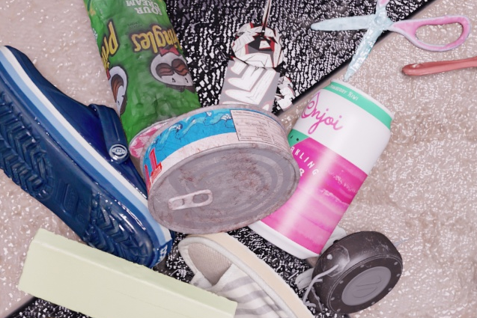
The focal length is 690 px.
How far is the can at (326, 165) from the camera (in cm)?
67.7
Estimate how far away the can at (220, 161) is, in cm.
58.9
